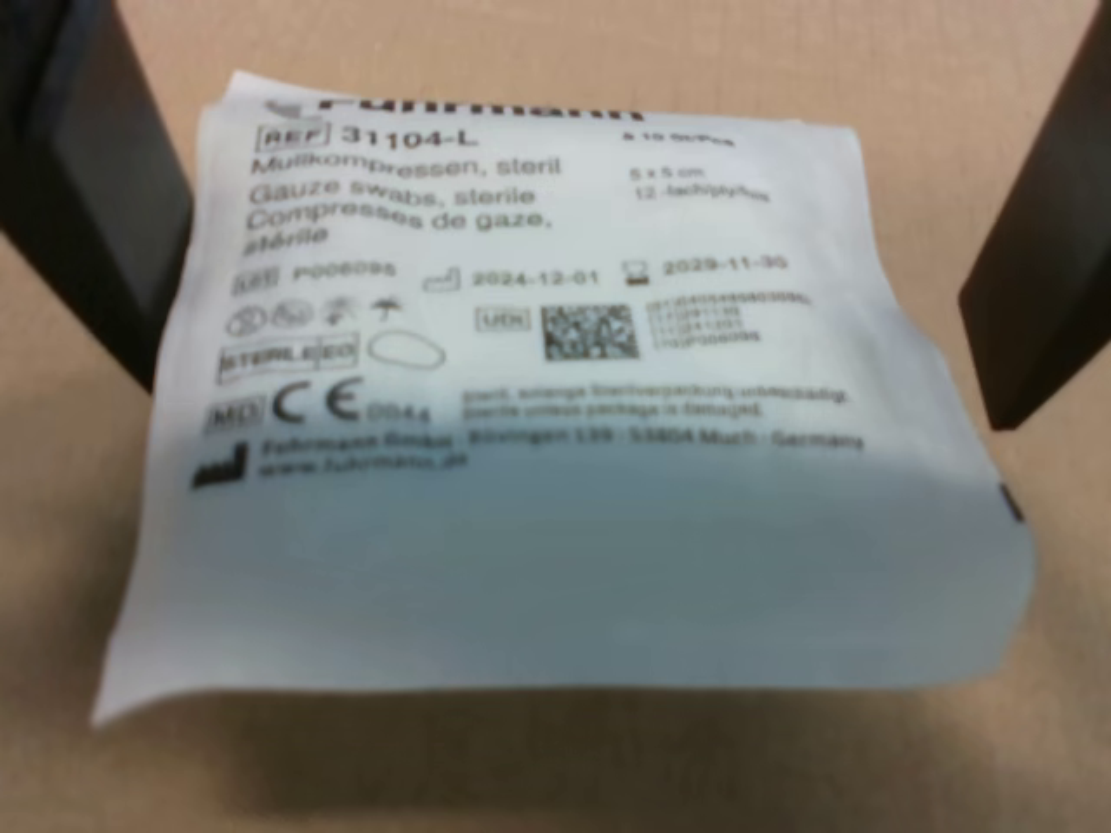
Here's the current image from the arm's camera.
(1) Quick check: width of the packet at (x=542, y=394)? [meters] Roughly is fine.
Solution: 0.07 meters
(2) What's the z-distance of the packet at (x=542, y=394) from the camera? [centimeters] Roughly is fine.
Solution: 9 centimeters
